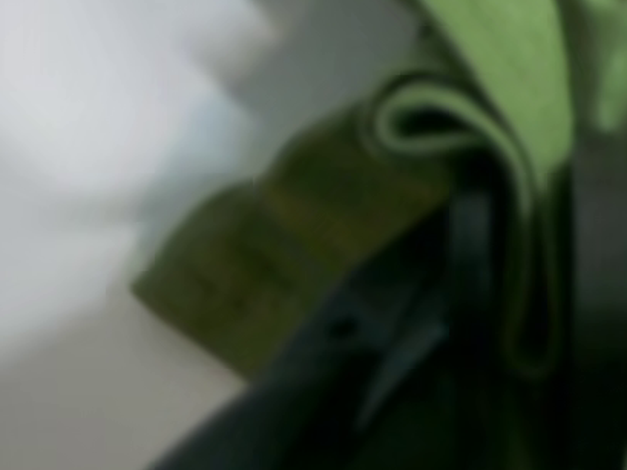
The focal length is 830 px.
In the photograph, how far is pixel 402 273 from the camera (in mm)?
97

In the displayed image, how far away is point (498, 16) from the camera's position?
109 millimetres

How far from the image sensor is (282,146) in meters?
0.131

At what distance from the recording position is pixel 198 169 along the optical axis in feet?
0.450

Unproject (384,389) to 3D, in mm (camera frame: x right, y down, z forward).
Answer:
(7, 15, 81)

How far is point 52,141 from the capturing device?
0.144m

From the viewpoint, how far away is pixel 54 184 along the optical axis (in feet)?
0.473

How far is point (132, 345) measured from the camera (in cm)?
14.1

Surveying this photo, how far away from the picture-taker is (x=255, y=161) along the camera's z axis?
13.4cm

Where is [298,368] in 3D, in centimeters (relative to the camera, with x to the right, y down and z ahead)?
(-0.1, 1.3, 8.3)

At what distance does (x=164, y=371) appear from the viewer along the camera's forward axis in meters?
0.140

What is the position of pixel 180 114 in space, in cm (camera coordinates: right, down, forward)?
(-1.9, -1.8, 13.8)
